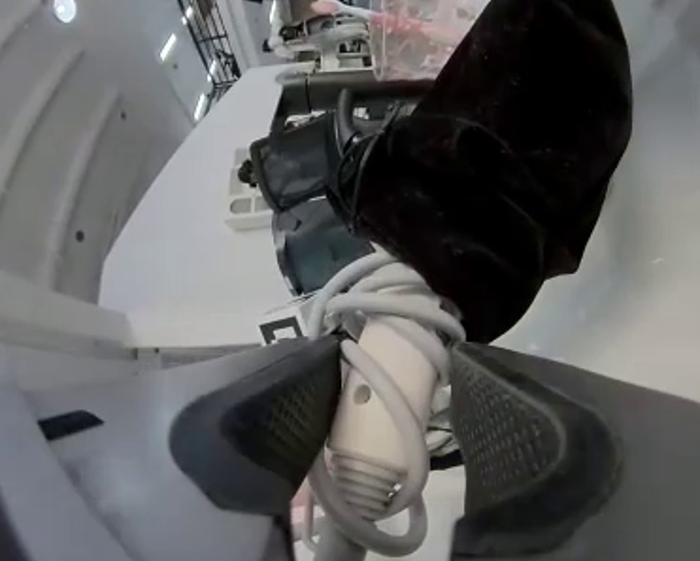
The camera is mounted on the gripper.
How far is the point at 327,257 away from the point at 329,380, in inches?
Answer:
65.1 inches
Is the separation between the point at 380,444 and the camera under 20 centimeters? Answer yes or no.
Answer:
yes
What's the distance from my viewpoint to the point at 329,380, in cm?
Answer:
9.7 centimeters
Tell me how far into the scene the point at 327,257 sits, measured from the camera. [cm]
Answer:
173.6 centimeters
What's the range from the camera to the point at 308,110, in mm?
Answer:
247 millimeters
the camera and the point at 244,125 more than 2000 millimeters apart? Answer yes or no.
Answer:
yes
